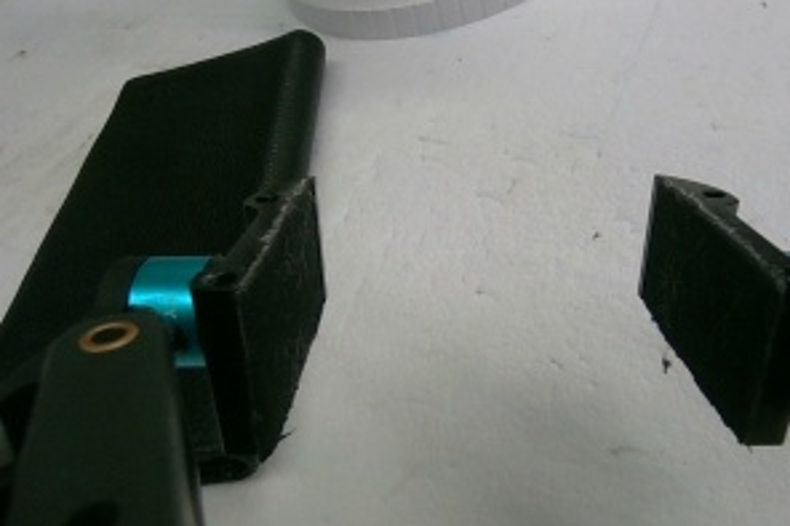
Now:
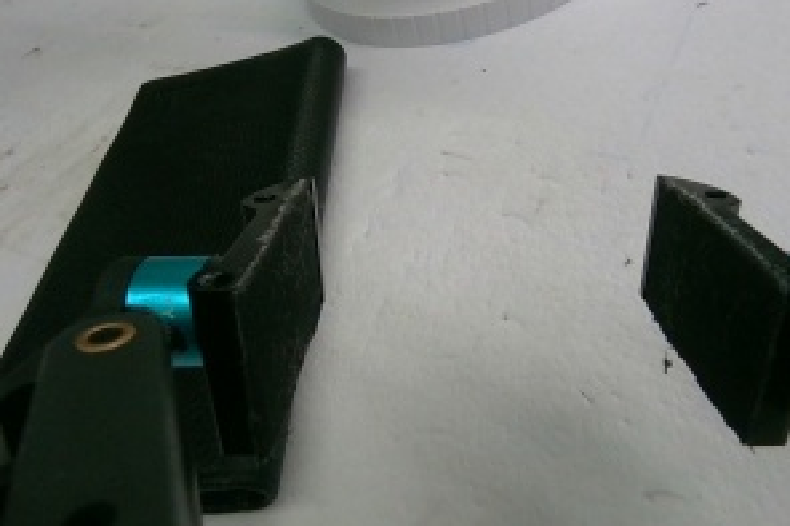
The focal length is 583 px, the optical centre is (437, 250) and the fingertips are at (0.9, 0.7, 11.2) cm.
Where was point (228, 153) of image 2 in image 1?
[210, 145]
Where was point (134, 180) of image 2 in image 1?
[119, 174]
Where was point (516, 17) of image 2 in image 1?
[490, 7]
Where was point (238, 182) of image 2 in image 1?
[221, 172]
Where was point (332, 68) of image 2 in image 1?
[311, 61]
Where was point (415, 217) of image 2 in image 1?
[392, 200]
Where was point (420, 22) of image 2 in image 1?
[397, 14]
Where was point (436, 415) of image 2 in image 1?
[412, 384]
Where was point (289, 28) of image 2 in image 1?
[270, 24]
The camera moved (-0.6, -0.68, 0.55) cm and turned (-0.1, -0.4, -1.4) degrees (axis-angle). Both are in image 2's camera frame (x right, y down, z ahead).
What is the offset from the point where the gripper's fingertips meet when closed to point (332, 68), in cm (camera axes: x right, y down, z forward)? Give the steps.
Match in image 1: (311, 61)
Lens distortion: small
Corrected for the turn = (311, 61) rotated by (0.1, 0.4, 1.4) degrees = (320, 57)
Parallax in x = 320 - 332 = -12 px
Pixels from centre = 320 - 437 = -117 px
Depth = (focal length * move right - pixels from centre * move ahead) / parallax = (583 * (-0.6) - (-117) * 0.55) / (-12) = (-349.8 - (-64.35)) / (-12) = -285.45 / (-12) = 23.8 cm
Right of the camera = (x - centre x) * depth / focal length = (332 - 437) * 23.8 / 583 = -4.3 cm
Down from the camera = (y - centre y) * depth / focal length = (68 - 250) * 23.8 / 583 = -7.4 cm
Offset = (right, down, depth) - fingertips = (-4.3, -7.4, 23.8) - (0.9, 0.7, 11.2) = (-5.2, -8.1, 12.6) cm
Between the fingers? no
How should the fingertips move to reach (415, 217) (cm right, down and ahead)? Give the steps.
Match in image 1: (392, 200)
Lens distortion: small
Corrected for the turn = (392, 200) rotated by (0.1, 0.4, 1.4) degrees = (397, 198)
Parallax in y = 198 - 217 = -19 px
Pixels from centre = 198 - 250 = -52 px
Depth = (focal length * move down - pixels from centre * move ahead) / parallax = (583 * (-0.68) - (-52) * 0.55) / (-19) = (-396.44 - (-28.6)) / (-19) = -367.84 / (-19) = 19.4 cm
Right of the camera = (x - centre x) * depth / focal length = (415 - 437) * 19.4 / 583 = -0.7 cm
Down from the camera = (y - centre y) * depth / focal length = (217 - 250) * 19.4 / 583 = -1.1 cm
Offset = (right, down, depth) - fingertips = (-0.7, -1.1, 19.4) - (0.9, 0.7, 11.2) = (-1.6, -1.8, 8.2) cm
Between the fingers? no
